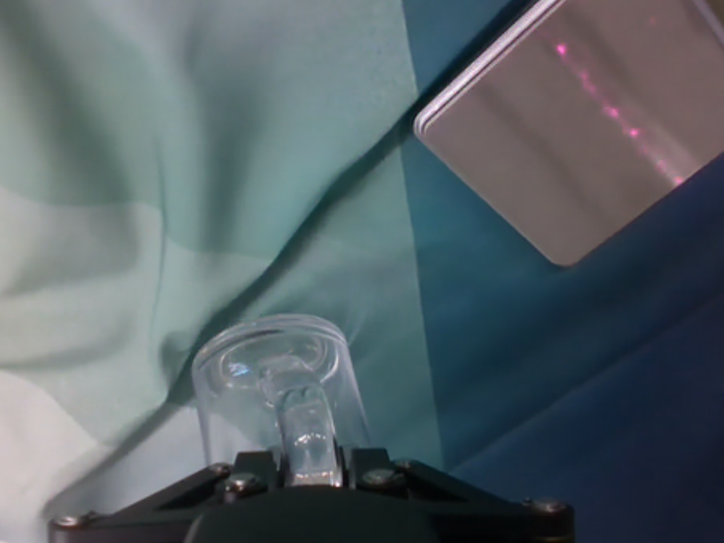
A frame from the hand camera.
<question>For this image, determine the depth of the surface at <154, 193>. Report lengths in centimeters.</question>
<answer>30 cm</answer>
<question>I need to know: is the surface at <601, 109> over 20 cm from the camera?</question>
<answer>yep</answer>
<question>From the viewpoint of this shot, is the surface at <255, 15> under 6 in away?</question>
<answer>nope</answer>
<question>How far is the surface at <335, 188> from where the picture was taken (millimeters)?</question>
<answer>305 mm</answer>
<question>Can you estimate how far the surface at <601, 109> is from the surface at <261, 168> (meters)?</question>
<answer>0.14 m</answer>
